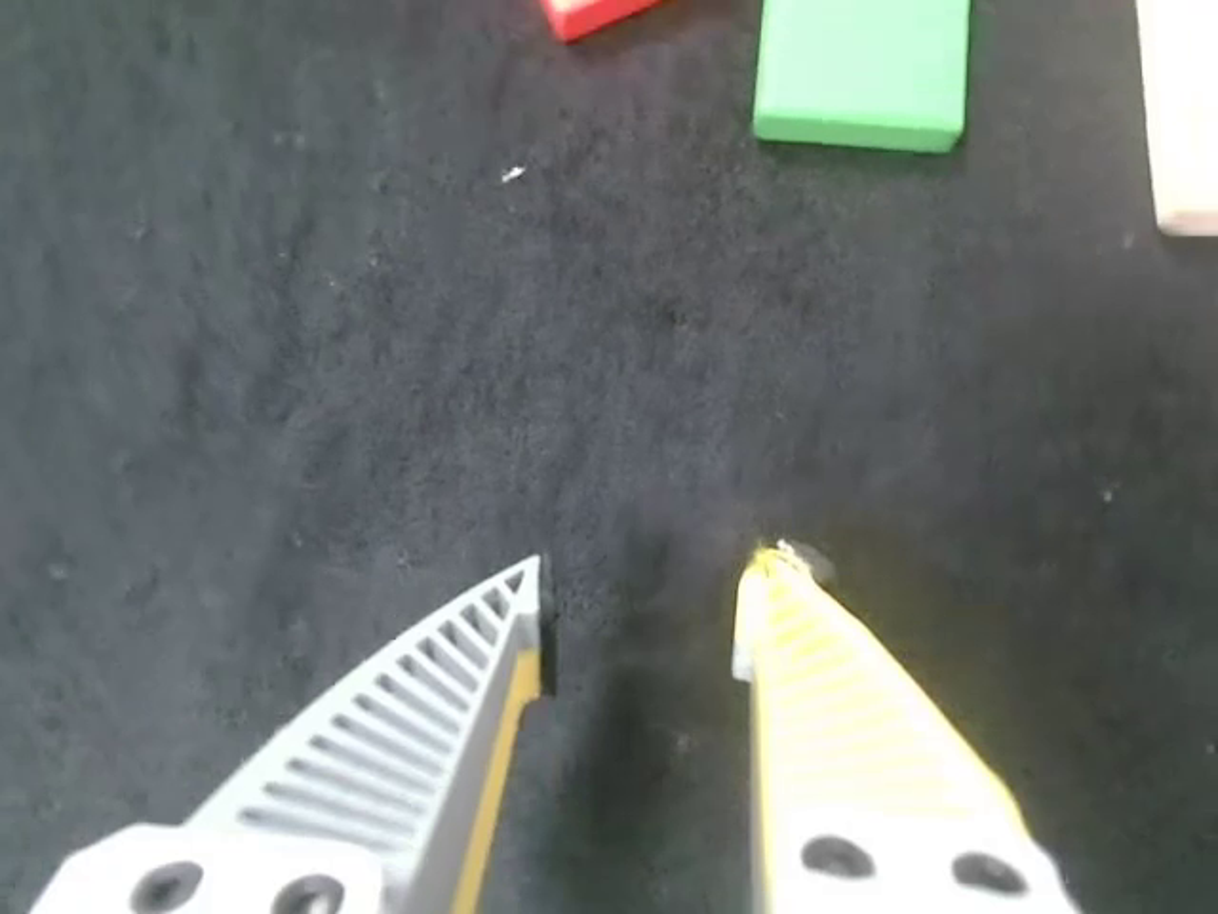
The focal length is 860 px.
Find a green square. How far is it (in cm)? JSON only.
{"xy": [851, 71], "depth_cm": 15.2}
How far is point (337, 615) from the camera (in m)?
0.146
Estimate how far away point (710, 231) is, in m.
0.154
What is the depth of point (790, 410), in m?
0.148
